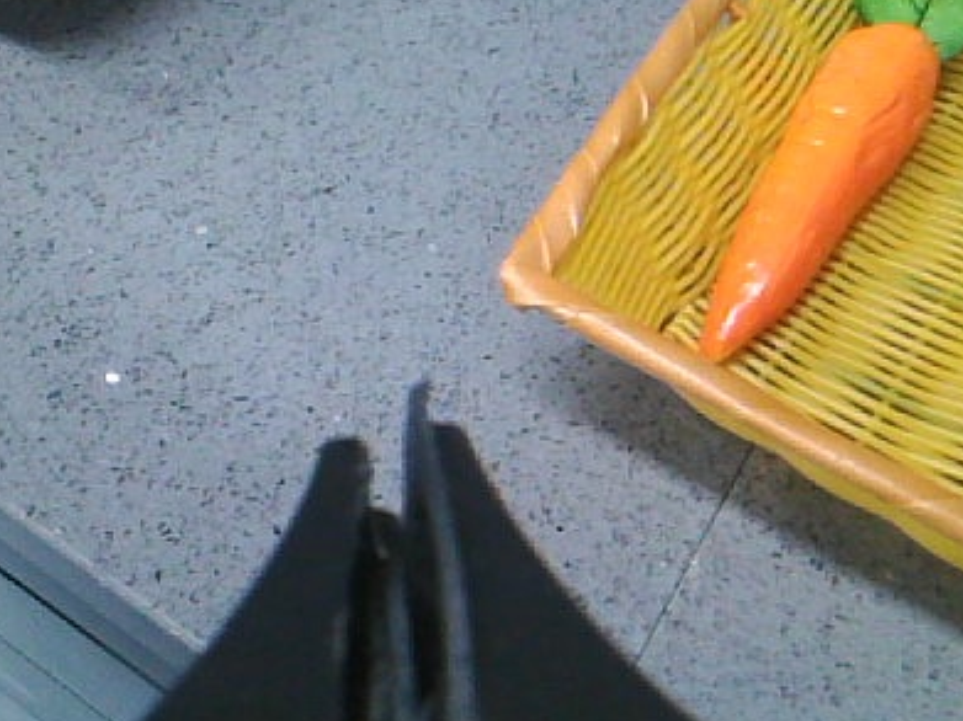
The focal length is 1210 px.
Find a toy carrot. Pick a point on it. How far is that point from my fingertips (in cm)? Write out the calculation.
Where the fingertips would meet: pixel (405, 528), depth ~ 11.7 cm
Toy carrot: pixel (860, 114), depth ~ 38.5 cm
Ahead = object depth - fingertip depth = 38.5 - 11.7 = 26.8 cm
Right of the fingertips ~ 15.1 cm
Down from the fingertips ~ -5.8 cm
Straight-line distance = sqrt(ahead**2 + right**2 + down**2) = sqrt(26.8**2 + 15.1**2 + (-5.8)**2) = 31.3 cm
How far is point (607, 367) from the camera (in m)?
0.38
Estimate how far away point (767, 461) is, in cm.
35.5
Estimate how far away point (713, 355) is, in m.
0.36
